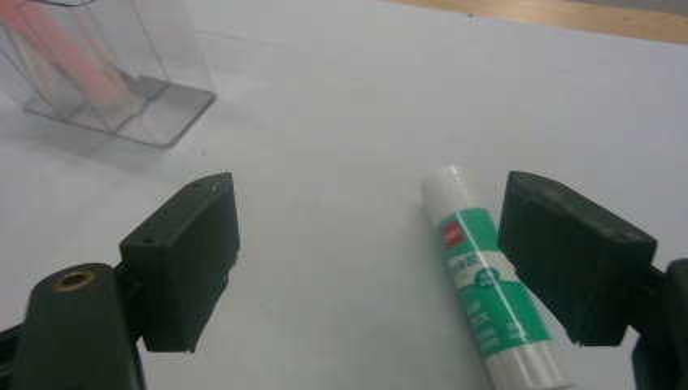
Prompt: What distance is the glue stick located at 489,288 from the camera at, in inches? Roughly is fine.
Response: The depth is 5 in.

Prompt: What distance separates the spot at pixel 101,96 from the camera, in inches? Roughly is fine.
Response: Somewhere near 8 in.

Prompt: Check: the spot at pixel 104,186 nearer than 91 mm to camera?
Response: no

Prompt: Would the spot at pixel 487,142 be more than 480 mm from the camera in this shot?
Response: no

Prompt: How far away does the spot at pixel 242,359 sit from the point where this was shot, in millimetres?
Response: I'd estimate 142 mm.

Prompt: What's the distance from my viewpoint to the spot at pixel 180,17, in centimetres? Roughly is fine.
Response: It's roughly 20 cm from the lens.

